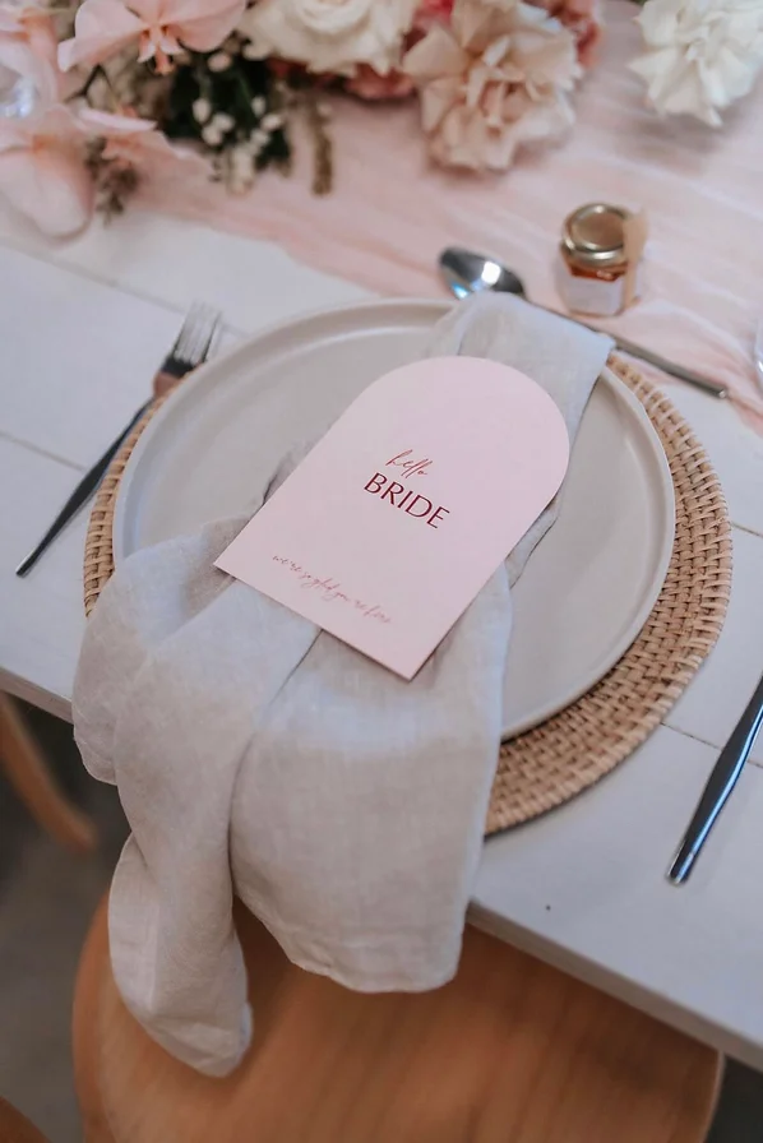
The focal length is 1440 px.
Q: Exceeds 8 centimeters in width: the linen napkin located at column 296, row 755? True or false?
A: True
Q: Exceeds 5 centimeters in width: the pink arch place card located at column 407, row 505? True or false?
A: True
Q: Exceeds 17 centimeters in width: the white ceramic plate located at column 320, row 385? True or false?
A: True
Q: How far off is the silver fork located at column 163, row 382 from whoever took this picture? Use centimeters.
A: 78.1 centimeters from the camera.
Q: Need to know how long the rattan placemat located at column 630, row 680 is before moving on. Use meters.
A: Estimated 0.288 meters.
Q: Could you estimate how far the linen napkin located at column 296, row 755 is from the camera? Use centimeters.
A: I'd say 59.3 centimeters.
